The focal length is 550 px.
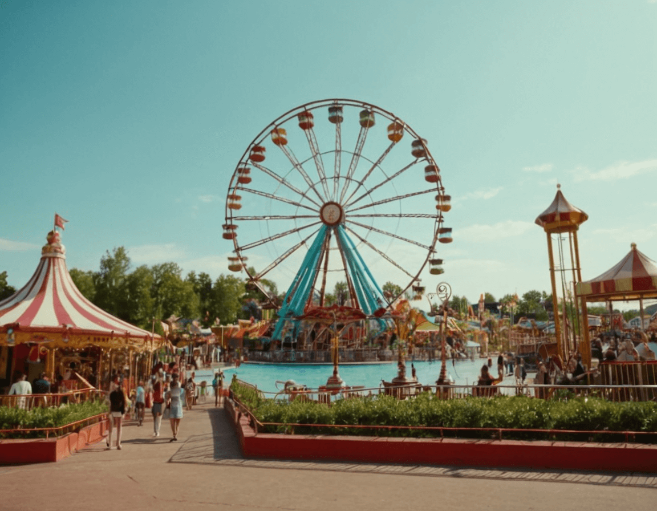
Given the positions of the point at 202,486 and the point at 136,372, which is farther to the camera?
the point at 136,372

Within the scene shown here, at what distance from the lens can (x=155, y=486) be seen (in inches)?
276

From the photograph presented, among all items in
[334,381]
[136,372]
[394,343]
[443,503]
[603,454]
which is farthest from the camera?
[394,343]

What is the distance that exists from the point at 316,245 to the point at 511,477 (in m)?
25.5

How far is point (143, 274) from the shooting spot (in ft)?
181

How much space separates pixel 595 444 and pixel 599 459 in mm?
232

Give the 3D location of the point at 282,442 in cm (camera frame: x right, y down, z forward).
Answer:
(-74, 301, 878)

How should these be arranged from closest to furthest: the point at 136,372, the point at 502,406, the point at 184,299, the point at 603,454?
the point at 603,454 → the point at 502,406 → the point at 136,372 → the point at 184,299

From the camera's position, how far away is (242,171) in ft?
95.8

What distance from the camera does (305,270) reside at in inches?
1319

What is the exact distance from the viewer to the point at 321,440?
28.5ft

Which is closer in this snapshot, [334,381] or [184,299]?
[334,381]

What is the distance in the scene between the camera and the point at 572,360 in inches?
574

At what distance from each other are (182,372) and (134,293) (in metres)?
31.3

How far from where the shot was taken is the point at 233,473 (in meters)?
7.75

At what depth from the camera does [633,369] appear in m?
12.3

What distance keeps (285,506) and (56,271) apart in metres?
15.0

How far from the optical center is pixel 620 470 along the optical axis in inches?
293

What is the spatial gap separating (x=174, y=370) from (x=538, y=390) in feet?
48.7

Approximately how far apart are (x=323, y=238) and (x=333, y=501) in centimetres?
2615

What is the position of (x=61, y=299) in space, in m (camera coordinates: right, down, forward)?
(-8.55, 1.40, 17.50)

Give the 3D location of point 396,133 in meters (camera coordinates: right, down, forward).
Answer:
(3.51, -6.31, 28.16)

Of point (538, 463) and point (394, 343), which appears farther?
point (394, 343)
